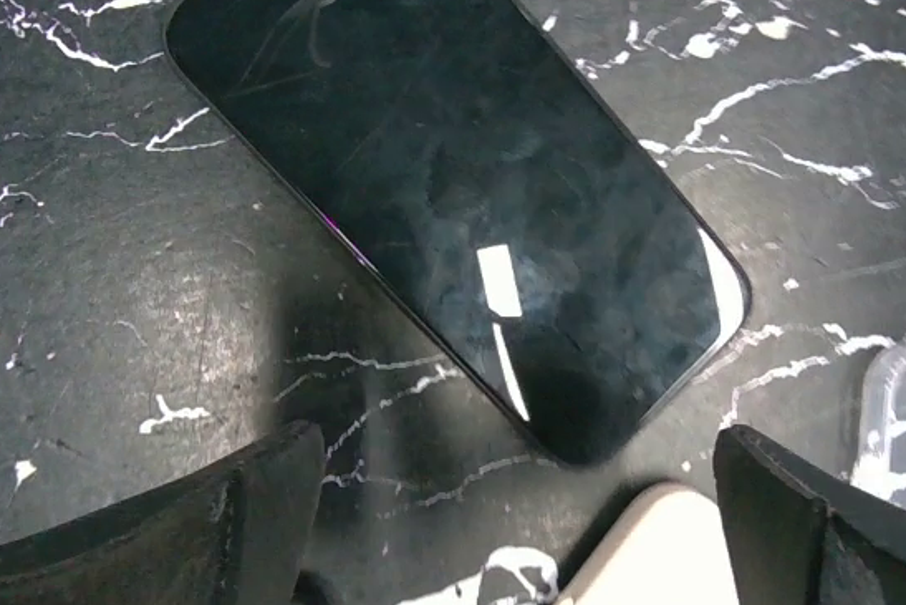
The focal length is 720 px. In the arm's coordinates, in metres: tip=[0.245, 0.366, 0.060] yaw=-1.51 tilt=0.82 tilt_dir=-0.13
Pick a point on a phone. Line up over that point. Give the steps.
Phone: at (363, 55)
Going straight down, the gripper lands at: (492, 414)
Error right in the picture ≈ -0.030 m
Error up in the picture ≈ 0.085 m
Picture right, in the arm's axes = (cos(yaw), sin(yaw)) = (cos(-1.51), sin(-1.51)) = (0.061, -0.998)
Picture up, in the arm's axes = (-sin(yaw), cos(yaw)) = (0.998, 0.061)
Move = error right · picture right + error up · picture up = -0.030 · (0.061, -0.998) + 0.085 · (0.998, 0.061) = (0.083, 0.035) m
Goal = tip + move = (0.245, 0.366) + (0.083, 0.035) = (0.328, 0.401) m
Distance to move = √(0.083² + 0.035²) = 0.090 m
Lined up already (within 0.02 m)? 0.090 ≥ 0.02, so no
